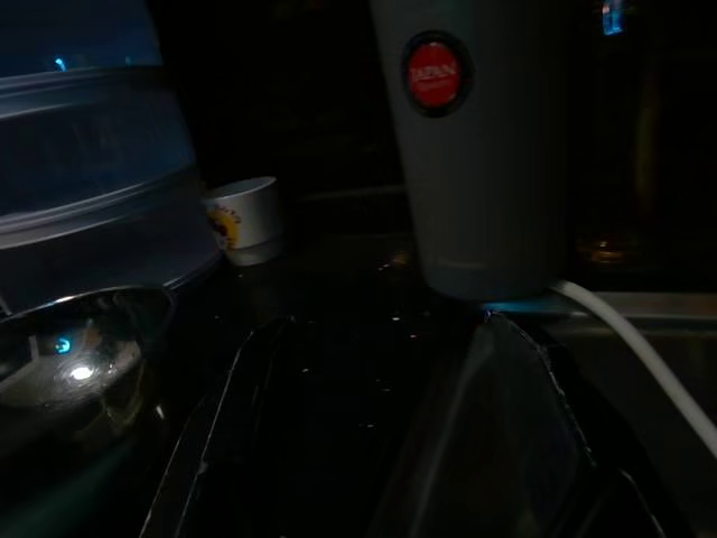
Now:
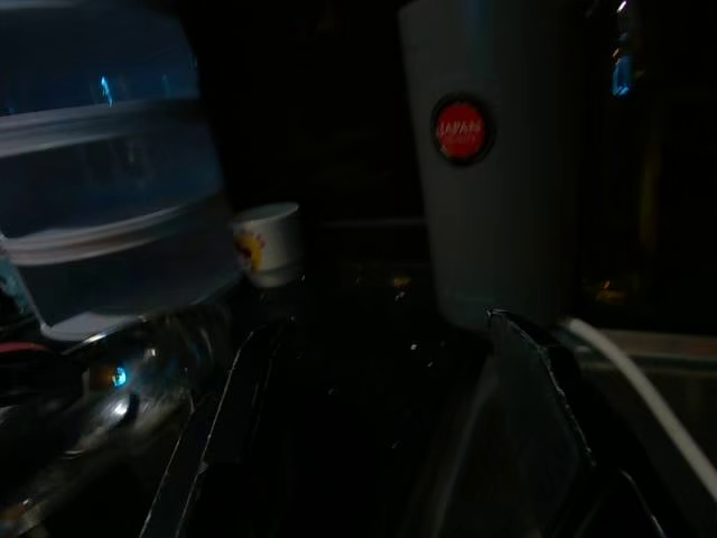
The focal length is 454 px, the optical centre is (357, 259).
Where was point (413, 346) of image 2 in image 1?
[396, 319]
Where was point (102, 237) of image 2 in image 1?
[62, 216]
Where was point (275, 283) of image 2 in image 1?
[255, 260]
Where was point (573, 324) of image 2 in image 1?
[566, 288]
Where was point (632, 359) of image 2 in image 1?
[631, 322]
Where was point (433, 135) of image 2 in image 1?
[404, 82]
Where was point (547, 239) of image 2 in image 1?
[534, 194]
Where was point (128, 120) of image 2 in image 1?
[81, 89]
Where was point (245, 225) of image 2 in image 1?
[219, 201]
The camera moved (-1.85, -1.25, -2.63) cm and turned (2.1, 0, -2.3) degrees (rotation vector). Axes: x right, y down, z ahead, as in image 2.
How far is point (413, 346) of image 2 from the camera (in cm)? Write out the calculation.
In image 1: (396, 319)
Lens distortion: small
Corrected for the turn = (396, 319) rotated by (-2.1, 0, 2.3) degrees = (393, 338)
Disparity in x = 393 - 413 = -20 px
Pixels from centre = 393 - 357 = 36 px
Depth = (focal length × move right - pixels from centre × move ahead) / disparity = (454 × (-1.85) - 36 × (-2.63)) / (-20) = (-839.9 - (-94.68)) / (-20) = -745.22 / (-20) = 37.3 cm
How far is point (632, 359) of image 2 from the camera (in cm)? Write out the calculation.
In image 1: (631, 322)
Lens distortion: small
Corrected for the turn = (631, 322) rotated by (-2.1, 0, 2.3) degrees = (630, 350)
Disparity in y = 350 - 359 = -9 px, too small to triangulate
Estimated depth ≈ 34.6 cm
